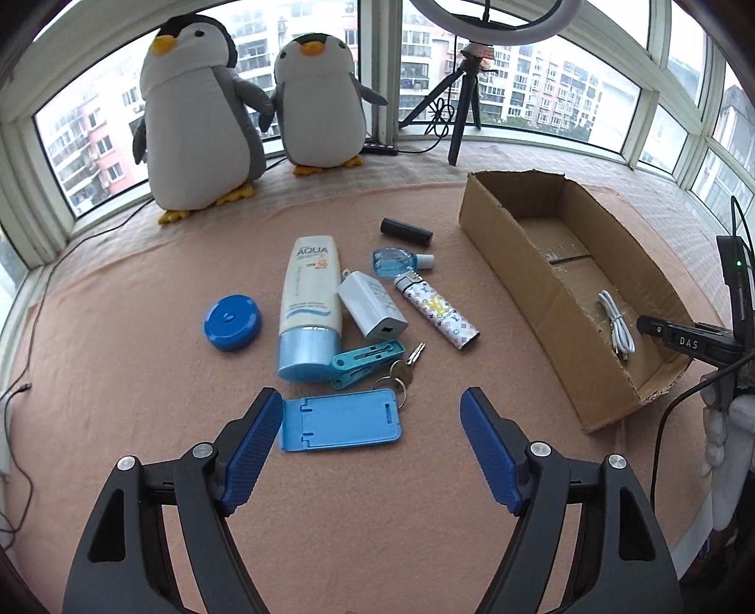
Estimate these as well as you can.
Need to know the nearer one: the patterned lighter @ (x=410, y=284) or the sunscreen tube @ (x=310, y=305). the sunscreen tube
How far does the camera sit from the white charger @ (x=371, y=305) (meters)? ~0.19 meters
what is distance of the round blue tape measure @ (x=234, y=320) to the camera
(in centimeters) ~21 centimeters
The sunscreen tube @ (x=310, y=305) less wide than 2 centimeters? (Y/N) N
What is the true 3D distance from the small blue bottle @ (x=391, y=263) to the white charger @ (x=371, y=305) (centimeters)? ~7 centimeters
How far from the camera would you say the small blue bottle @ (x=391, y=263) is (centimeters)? ~24 centimeters
